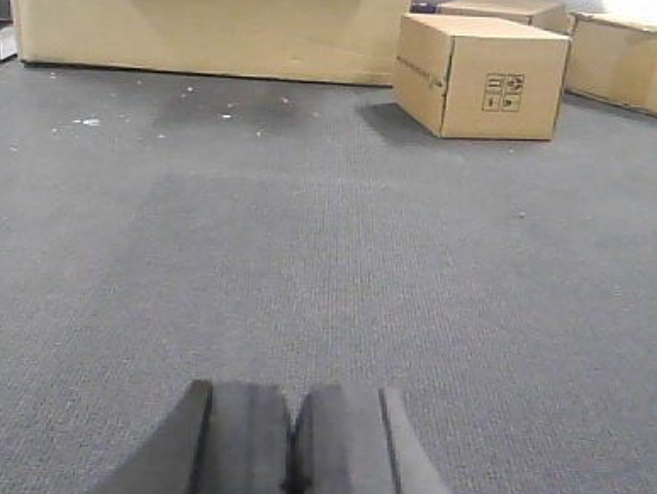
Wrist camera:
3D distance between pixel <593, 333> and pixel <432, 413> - 0.128 m
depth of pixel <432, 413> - 0.368 m
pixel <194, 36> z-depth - 0.939 m
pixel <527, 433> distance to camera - 0.360 m
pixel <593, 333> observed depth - 0.451 m
